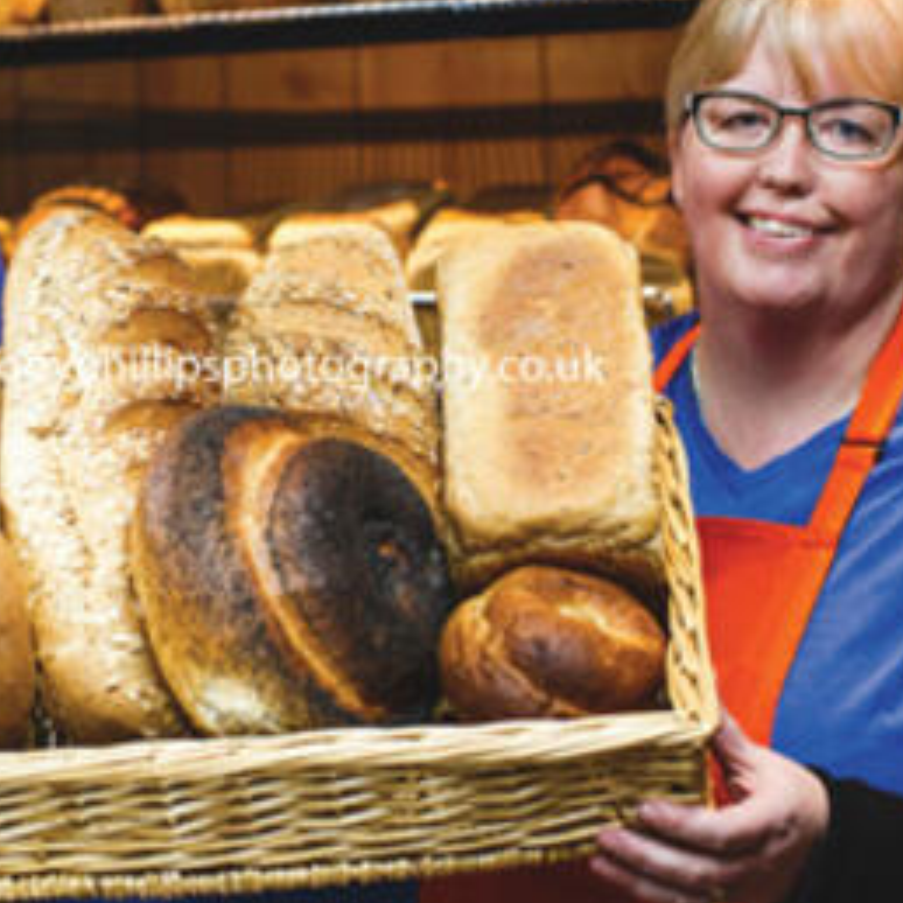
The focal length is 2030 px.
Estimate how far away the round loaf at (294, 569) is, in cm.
119.0
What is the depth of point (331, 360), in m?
1.399
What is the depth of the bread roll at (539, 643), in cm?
117.7
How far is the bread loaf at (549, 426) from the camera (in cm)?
132.8
